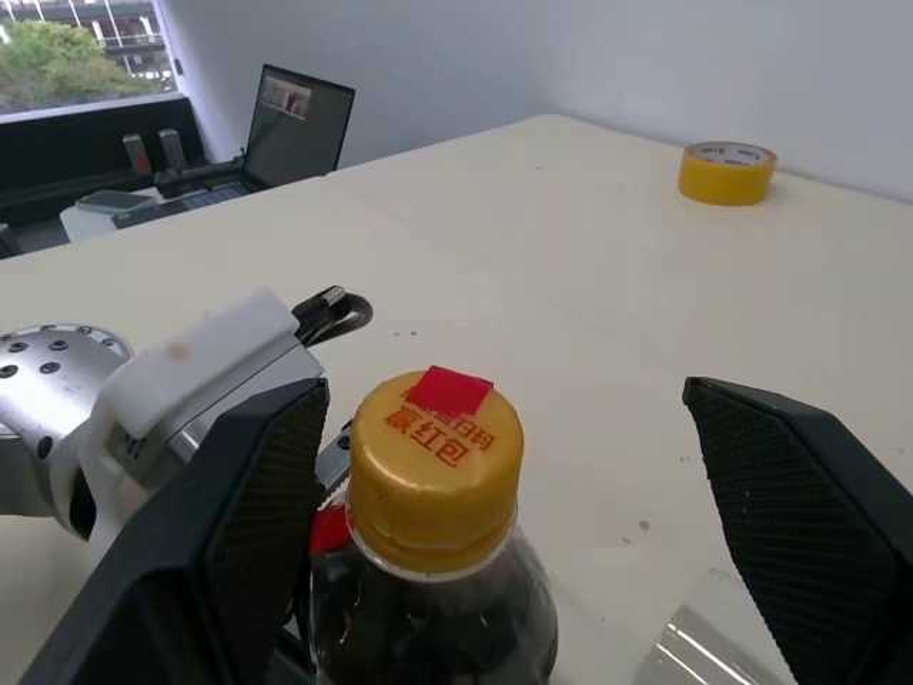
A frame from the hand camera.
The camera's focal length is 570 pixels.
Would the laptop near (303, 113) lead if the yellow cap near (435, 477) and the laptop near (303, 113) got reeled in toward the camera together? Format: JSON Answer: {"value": "no"}
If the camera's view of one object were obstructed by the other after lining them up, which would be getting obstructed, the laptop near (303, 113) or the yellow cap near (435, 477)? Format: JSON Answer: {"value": "the laptop"}
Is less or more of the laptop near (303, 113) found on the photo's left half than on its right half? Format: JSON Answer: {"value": "more"}
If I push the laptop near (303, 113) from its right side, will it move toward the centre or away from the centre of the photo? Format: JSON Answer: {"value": "away from the centre"}
